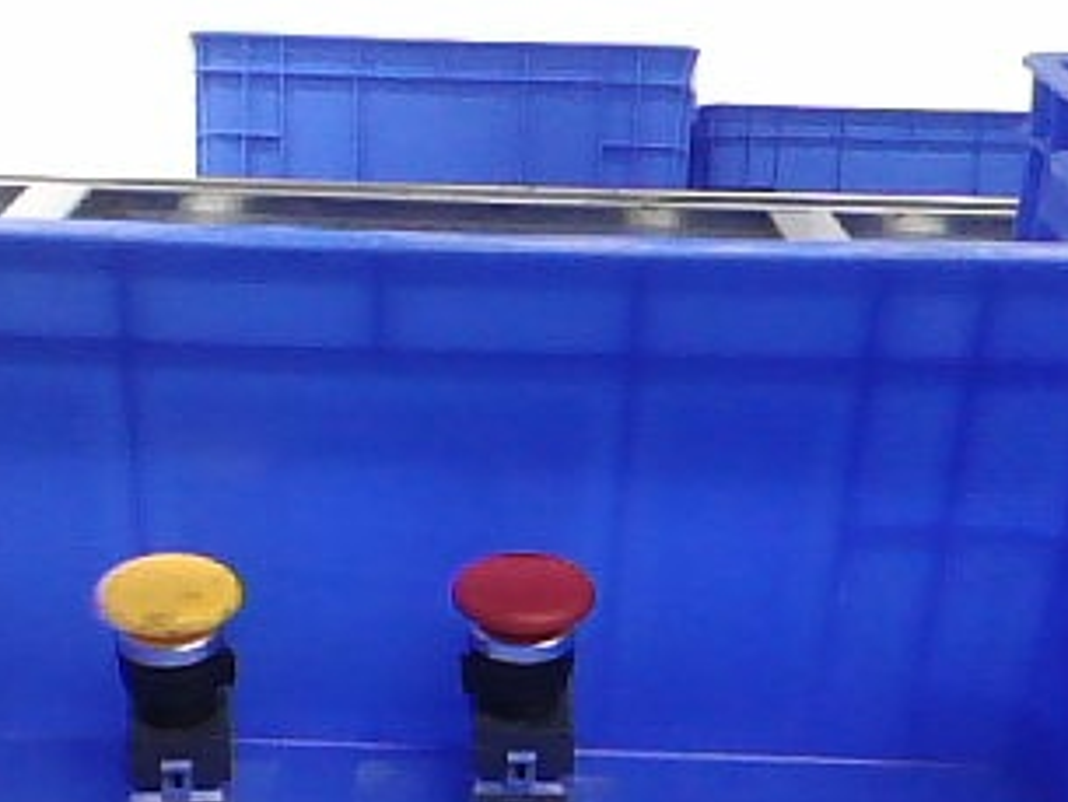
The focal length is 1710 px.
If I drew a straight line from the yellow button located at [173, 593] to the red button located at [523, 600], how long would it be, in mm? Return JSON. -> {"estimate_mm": 88}
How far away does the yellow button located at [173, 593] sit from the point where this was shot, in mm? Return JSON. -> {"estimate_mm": 428}
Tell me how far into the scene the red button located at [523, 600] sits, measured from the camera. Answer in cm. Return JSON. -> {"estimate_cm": 43.2}
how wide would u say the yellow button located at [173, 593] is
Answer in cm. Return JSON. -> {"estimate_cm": 3.6}
